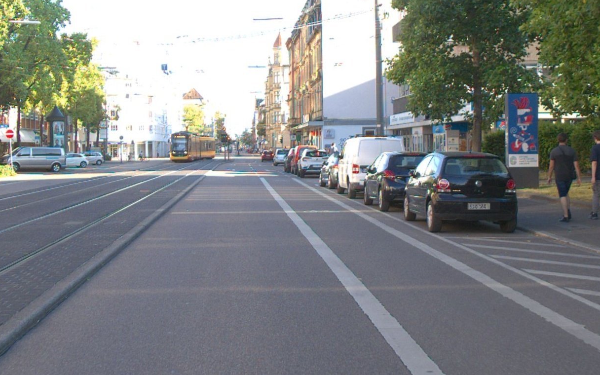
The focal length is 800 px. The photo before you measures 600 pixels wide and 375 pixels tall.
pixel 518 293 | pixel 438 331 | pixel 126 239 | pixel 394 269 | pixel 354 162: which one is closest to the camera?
pixel 438 331

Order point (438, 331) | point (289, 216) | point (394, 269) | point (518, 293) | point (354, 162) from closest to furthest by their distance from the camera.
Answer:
point (438, 331) → point (518, 293) → point (394, 269) → point (289, 216) → point (354, 162)

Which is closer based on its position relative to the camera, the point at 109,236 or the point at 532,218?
the point at 109,236

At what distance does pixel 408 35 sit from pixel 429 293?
949 inches

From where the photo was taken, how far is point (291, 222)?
17406mm

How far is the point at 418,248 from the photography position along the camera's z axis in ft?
42.5

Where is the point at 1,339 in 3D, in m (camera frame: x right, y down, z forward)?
(-2.45, 1.19, 6.48)

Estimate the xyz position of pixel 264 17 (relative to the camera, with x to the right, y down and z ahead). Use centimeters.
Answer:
(-195, -886, 4315)

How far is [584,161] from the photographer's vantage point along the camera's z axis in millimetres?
16178

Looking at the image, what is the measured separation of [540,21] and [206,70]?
2542 centimetres

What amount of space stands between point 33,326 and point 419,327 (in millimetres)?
3456

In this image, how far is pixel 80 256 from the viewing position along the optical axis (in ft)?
37.6

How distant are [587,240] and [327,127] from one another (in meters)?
62.1

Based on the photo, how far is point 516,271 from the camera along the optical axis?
34.9 feet

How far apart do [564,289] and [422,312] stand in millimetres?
2236

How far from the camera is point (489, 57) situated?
33650 millimetres

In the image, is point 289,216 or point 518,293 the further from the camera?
point 289,216

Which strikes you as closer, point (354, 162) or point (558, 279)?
point (558, 279)

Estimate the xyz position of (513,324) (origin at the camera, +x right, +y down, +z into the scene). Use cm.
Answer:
(197, 120, 754)

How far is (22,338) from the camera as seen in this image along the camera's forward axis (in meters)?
6.58

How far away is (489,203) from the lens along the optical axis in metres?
14.9

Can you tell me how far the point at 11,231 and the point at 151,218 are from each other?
3126mm

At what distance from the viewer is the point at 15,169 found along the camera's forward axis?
5251 cm
